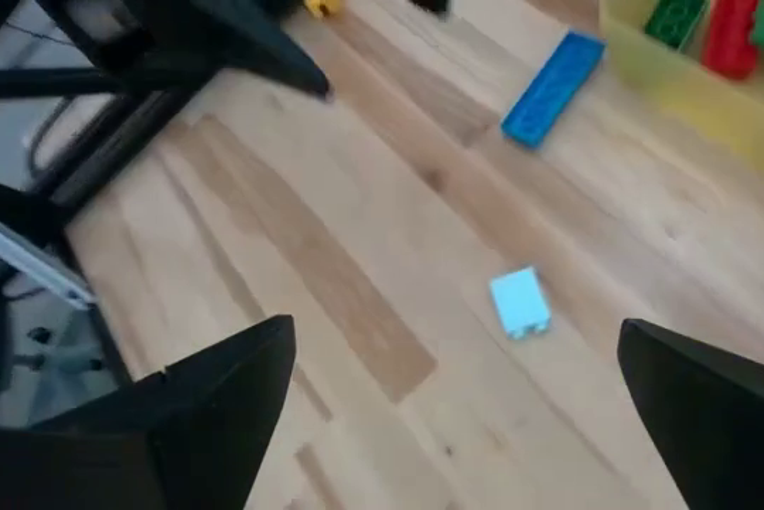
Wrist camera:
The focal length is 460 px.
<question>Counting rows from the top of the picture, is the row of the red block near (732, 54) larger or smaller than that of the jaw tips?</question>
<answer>Smaller.</answer>
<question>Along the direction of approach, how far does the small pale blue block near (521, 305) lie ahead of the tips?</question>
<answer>Roughly 19.0 centimetres.</answer>
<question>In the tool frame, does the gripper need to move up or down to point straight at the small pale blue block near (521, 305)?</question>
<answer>Down.</answer>
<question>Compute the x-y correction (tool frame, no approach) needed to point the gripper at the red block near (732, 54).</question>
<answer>20.1 centimetres right, 7.6 centimetres up.</answer>
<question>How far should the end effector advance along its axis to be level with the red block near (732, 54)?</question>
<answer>Roughly 24.3 centimetres.</answer>
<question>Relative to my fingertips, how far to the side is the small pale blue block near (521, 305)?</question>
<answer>6.0 centimetres right.</answer>
